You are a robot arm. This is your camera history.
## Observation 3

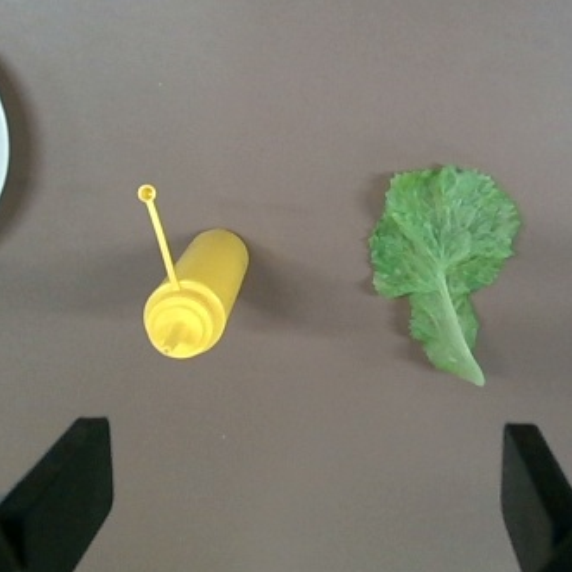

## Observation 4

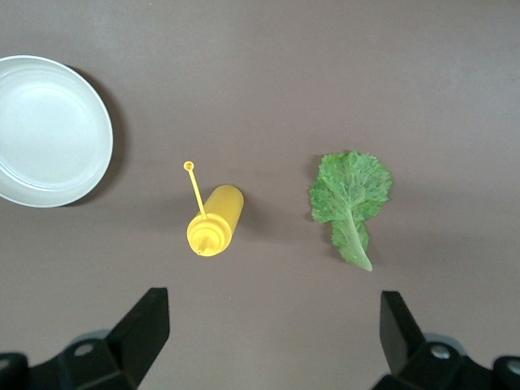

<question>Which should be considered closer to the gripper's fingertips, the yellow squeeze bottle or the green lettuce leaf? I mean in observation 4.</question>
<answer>yellow squeeze bottle</answer>
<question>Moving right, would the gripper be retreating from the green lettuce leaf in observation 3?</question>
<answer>No</answer>
